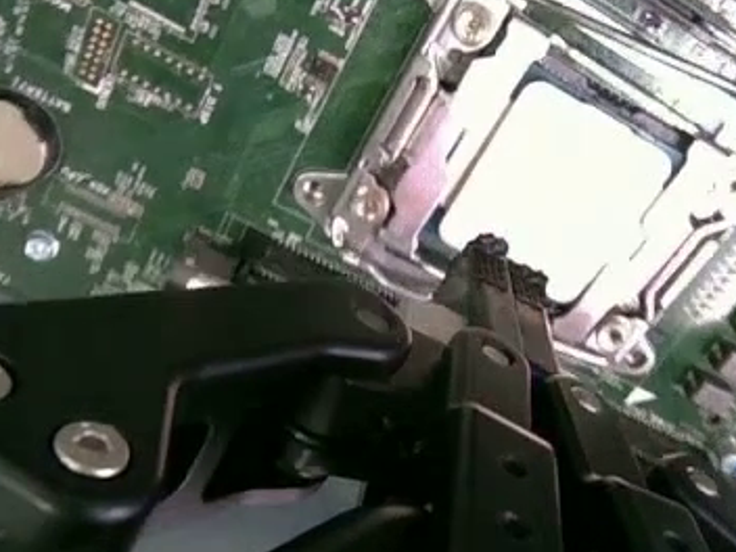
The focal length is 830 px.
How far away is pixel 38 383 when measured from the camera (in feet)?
0.252

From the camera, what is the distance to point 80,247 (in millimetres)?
211

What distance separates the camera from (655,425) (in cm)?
22.3

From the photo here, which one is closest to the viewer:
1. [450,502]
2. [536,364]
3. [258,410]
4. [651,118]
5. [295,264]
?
[450,502]

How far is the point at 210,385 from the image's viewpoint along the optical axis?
0.089m

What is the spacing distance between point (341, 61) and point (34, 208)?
83 mm

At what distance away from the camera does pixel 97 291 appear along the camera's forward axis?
220 millimetres

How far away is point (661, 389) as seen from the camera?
0.715 ft

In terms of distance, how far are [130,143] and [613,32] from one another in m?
0.110

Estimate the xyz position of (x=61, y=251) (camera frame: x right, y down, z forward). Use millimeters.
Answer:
(-75, -6, 212)

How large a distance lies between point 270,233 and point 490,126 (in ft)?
0.194

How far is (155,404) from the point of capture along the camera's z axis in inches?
3.16

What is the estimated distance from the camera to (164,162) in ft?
0.652

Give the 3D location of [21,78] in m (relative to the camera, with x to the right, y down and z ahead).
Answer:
(-0.076, -0.043, 0.192)

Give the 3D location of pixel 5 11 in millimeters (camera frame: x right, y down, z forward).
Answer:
(-76, -56, 186)

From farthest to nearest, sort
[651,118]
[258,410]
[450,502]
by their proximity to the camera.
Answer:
[651,118] > [258,410] > [450,502]

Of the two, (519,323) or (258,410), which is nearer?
(258,410)

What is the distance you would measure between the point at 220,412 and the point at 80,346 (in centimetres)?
1.7

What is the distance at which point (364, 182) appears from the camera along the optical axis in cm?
19.2

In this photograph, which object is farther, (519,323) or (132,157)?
(132,157)

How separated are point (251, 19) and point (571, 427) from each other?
11.6 centimetres

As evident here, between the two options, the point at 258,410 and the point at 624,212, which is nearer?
the point at 258,410

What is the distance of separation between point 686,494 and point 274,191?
0.123 metres
